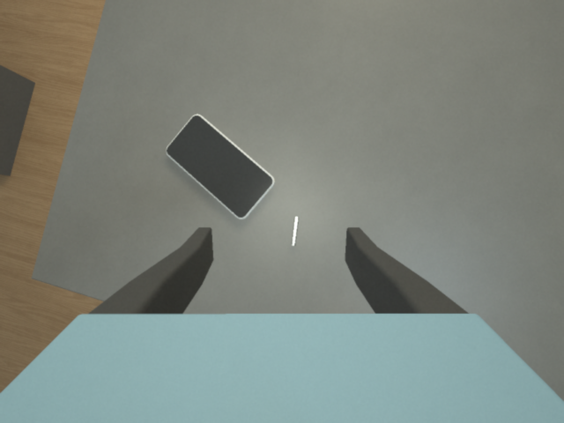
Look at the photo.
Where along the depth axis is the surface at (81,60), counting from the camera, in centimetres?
123.7 cm from the camera.

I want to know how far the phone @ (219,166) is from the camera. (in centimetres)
46.6 cm, roughly.

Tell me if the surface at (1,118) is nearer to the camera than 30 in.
no

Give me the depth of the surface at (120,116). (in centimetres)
Roughly 50.1 cm.

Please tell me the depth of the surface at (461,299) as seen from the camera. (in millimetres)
I'd estimate 420 mm.

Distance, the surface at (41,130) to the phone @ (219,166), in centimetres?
114.1 cm

